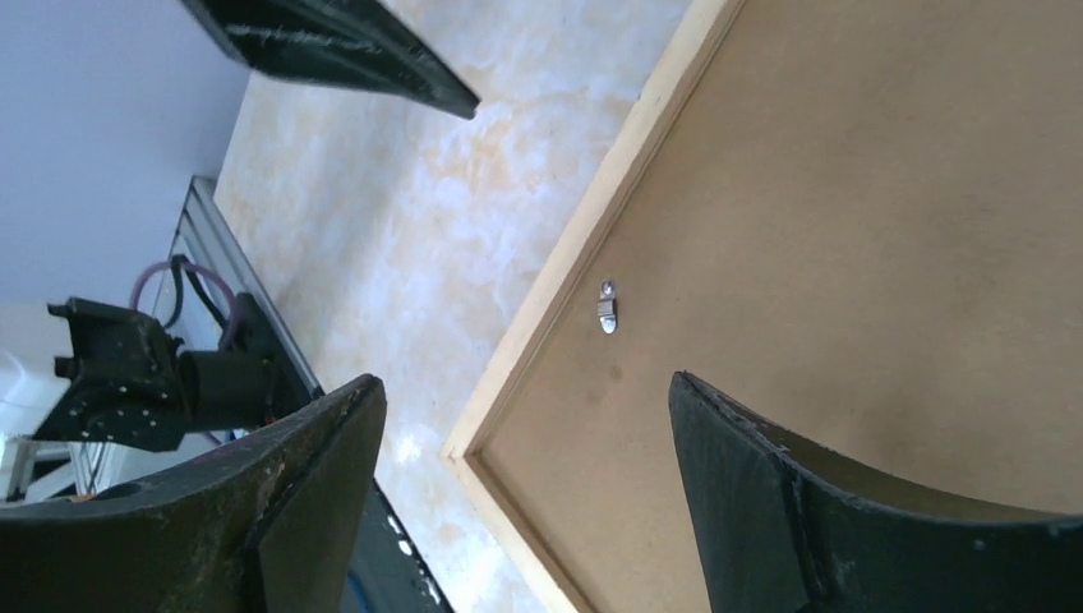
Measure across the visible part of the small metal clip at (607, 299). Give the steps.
True size ~ 2.3 cm
Endpoints: (607, 280), (607, 333)
Size in the image = 333 - 280 = 53 px
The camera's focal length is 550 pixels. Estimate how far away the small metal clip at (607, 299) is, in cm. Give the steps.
Distance = focal length * true size / size in the image = 550 * 2.3 / 53 = 23.9 cm
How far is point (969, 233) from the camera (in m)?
0.165
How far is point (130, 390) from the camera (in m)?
0.344
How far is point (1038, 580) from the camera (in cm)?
4.5
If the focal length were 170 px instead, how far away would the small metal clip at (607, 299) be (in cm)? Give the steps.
Distance = focal length * true size / size in the image = 170 * 2.3 / 53 = 7.4 cm
